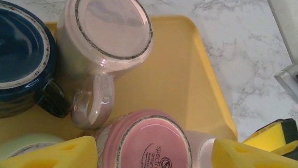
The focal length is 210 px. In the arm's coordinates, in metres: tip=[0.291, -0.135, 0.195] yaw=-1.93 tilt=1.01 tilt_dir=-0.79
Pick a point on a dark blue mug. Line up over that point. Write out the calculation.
Dark blue mug: pixel (11, 51)
Spot straight below the gripper: (99, 153)
Gap right in the image ≈ -0.071 m
Gap up in the image ≈ 0.073 m
Image right, in the arm's axes = (cos(yaw), sin(yaw)) = (cos(-1.93), sin(-1.93)) = (-0.352, -0.936)
Image up, in the arm's axes = (-sin(yaw), cos(yaw)) = (0.936, -0.352)
Move = gap right · image right + gap up · image up = -0.071 · (-0.352, -0.936) + 0.073 · (0.936, -0.352) = (0.093, 0.041) m
New position = tip + move = (0.291, -0.135) + (0.093, 0.041) = (0.384, -0.094) m
Length of the move = √(0.093² + 0.041²) = 0.102 m
Lined up before the move (within 0.02 m)? 0.102 ≥ 0.02, so no
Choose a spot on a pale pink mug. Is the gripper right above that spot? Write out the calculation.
Pale pink mug: pixel (111, 25)
Spot straight below the gripper: (99, 153)
Gap right in the image ≈ -0.004 m
Gap up in the image ≈ 0.104 m
Image right, in the arm's axes = (cos(yaw), sin(yaw)) = (cos(-1.93), sin(-1.93)) = (-0.352, -0.936)
Image up, in the arm's axes = (-sin(yaw), cos(yaw)) = (0.936, -0.352)
Move = gap right · image right + gap up · image up = -0.004 · (-0.352, -0.936) + 0.104 · (0.936, -0.352) = (0.099, -0.033) m
New position = tip + move = (0.291, -0.135) + (0.099, -0.033) = (0.390, -0.168) m
Length of the move = √(0.099² + (-0.033)²) = 0.104 m
Lined up (within 0.02 m)? 0.104 ≥ 0.02, so no
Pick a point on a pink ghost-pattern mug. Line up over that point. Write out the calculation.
Pink ghost-pattern mug: pixel (149, 161)
Spot straight below the gripper: (99, 153)
Gap right in the image ≈ 0.040 m
Gap up in the image ≈ -0.005 m
Image right, in the arm's axes = (cos(yaw), sin(yaw)) = (cos(-1.93), sin(-1.93)) = (-0.352, -0.936)
Image up, in the arm's axes = (-sin(yaw), cos(yaw)) = (0.936, -0.352)
Move = gap right · image right + gap up · image up = 0.040 · (-0.352, -0.936) + (-0.005) · (0.936, -0.352) = (-0.019, -0.036) m
New position = tip + move = (0.291, -0.135) + (-0.019, -0.036) = (0.272, -0.171) m
Length of the move = √((-0.019)² + (-0.036)²) = 0.041 m
Lined up before the move (within 0.02 m)? 0.041 ≥ 0.02, so no
